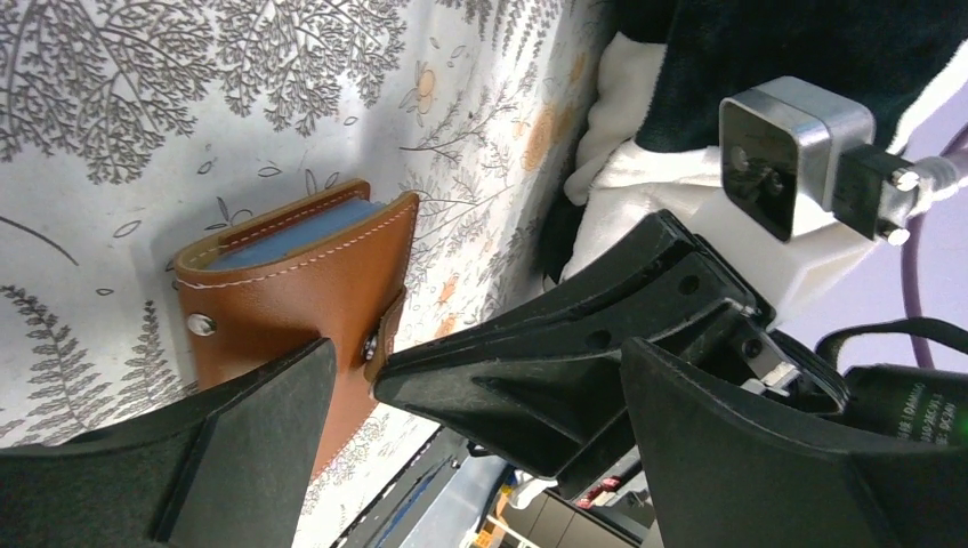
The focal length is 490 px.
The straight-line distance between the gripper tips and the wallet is 0.057 m.
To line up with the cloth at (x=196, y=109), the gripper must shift left.
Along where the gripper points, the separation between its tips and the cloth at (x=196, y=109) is 0.015 m.
